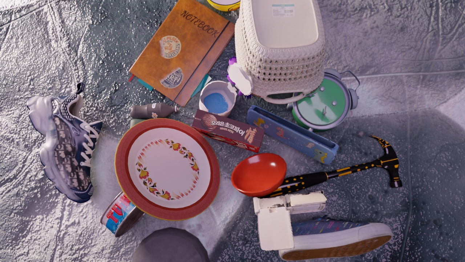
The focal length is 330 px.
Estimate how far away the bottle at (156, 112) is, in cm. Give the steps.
Edges: (129, 113), (178, 108)
Actual size across the line of sight ≈ 11.3 cm
Size in pixels = √((178 - 129)² + (113 - 108)²) = 49 px
Distance from the camera = focal length · actual size / size in pixels = 330 · 11.3 / 49 = 76.1 cm
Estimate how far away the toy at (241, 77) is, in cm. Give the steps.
Edges: (228, 61), (252, 94)
Actual size across the line of sight ≈ 9.3 cm
Size in pixels = √((252 - 228)² + (94 - 61)²) = 41 px
Distance from the camera = focal length · actual size / size in pixels = 330 · 9.3 / 41 = 74.9 cm
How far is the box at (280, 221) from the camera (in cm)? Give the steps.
Edges: (253, 200), (326, 200)
Actual size across the line of sight ≈ 14.4 cm
Size in pixels = 326 - 253 = 73 px
Distance from the camera = focal length · actual size / size in pixels = 330 · 14.4 / 73 = 65.1 cm
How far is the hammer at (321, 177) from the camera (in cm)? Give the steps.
Edges: (258, 197), (401, 186)
Actual size across the line of sight ≈ 31.6 cm
Size in pixels = √((401 - 258)² + (197 - 186)²) = 143 px
Distance from the camera = focal length · actual size / size in pixels = 330 · 31.6 / 143 = 72.9 cm
